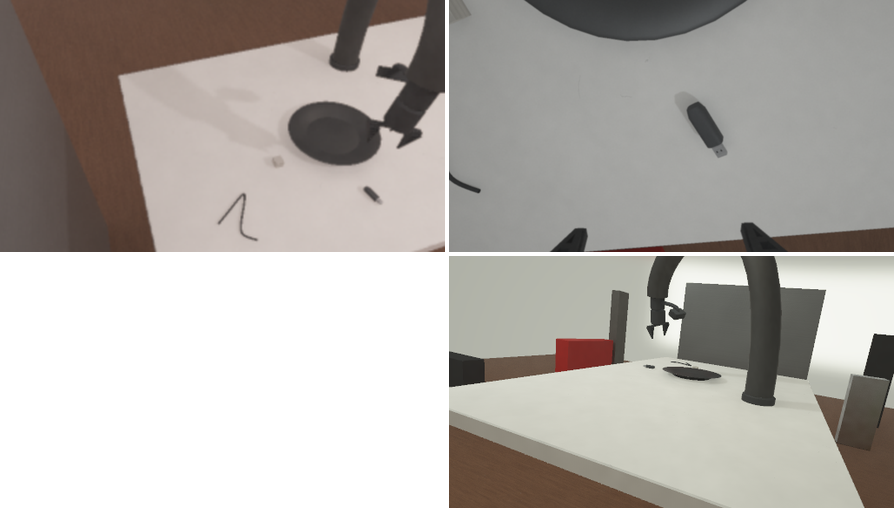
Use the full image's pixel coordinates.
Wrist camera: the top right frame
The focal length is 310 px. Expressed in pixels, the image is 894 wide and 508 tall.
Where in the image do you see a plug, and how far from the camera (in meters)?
[707, 129], 0.230 meters

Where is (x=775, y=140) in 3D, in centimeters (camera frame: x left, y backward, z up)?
(-7.9, -23.9, -1.1)

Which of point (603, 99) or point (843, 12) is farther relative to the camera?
point (603, 99)

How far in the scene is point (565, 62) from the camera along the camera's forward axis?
239 millimetres

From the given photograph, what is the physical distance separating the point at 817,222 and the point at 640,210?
161 millimetres

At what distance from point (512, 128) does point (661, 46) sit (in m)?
0.164

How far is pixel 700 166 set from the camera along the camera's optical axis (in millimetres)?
266

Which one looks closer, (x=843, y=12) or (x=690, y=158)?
(x=843, y=12)

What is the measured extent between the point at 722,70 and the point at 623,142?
105 mm

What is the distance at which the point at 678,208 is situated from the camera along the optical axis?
29.7cm

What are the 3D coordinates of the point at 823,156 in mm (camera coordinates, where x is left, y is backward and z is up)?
(-114, -238, -23)

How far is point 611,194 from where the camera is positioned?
306mm

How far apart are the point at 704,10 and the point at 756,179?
0.475 ft

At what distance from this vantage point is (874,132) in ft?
0.722

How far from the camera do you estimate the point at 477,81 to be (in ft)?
0.870

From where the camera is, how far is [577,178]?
0.994 ft

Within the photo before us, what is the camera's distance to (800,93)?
216mm
